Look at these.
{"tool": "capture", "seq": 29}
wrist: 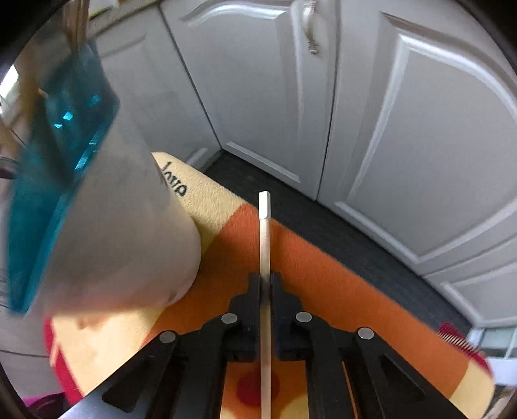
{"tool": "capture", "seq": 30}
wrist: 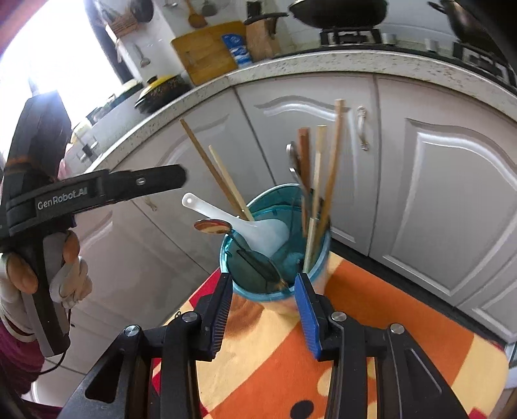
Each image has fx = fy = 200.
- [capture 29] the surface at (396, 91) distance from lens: 184 mm
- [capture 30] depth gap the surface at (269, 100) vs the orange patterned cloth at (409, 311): 287 mm
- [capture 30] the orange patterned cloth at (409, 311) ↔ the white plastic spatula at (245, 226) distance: 250 mm
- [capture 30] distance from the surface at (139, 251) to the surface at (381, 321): 661 mm
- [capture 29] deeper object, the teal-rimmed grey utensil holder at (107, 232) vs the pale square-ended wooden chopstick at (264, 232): the pale square-ended wooden chopstick
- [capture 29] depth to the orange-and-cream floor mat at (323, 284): 122 mm
